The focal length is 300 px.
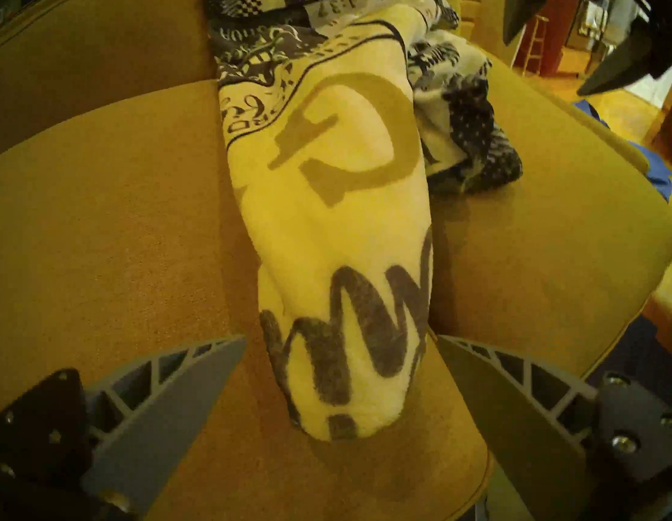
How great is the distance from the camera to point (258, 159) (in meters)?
0.231

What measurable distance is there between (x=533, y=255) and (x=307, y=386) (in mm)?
264

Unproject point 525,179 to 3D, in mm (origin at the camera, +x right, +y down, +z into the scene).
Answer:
(232, -99, 336)

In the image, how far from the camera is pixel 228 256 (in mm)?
249

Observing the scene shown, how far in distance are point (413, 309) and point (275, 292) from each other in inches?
3.31

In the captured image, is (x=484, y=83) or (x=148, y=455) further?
(x=484, y=83)

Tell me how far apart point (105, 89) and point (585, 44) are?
4.281 m

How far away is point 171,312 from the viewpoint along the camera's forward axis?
8.34 inches

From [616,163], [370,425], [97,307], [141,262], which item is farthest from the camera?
[616,163]

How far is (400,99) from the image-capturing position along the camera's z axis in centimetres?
23.3

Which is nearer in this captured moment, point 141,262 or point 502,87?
point 141,262

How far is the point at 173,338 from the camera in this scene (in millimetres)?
200

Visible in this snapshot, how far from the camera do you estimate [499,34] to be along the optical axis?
206.3 cm

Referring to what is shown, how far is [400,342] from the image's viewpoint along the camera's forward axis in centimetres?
15.1

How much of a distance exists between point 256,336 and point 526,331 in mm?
236

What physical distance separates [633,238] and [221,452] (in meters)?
0.502

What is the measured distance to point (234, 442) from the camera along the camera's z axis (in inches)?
6.68

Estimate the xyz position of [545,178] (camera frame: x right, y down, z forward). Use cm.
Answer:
(26.6, -10.4, 34.2)

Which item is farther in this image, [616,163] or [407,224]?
[616,163]

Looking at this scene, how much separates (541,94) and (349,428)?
73.4cm

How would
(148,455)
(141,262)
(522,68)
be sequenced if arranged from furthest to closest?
(522,68)
(141,262)
(148,455)

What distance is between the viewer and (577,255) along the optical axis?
11.24 inches

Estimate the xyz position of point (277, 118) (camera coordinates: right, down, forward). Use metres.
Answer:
(-0.057, -0.139, 0.280)
